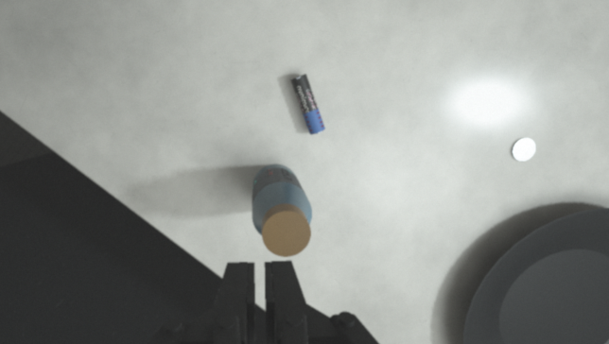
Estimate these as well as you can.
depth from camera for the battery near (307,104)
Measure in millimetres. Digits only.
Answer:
256
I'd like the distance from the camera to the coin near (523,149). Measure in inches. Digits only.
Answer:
12.3
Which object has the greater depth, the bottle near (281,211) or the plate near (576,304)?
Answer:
plate
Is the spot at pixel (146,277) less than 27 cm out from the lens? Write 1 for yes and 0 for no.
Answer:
0
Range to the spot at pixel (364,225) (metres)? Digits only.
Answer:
0.308
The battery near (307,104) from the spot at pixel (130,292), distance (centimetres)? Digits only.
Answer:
57.3
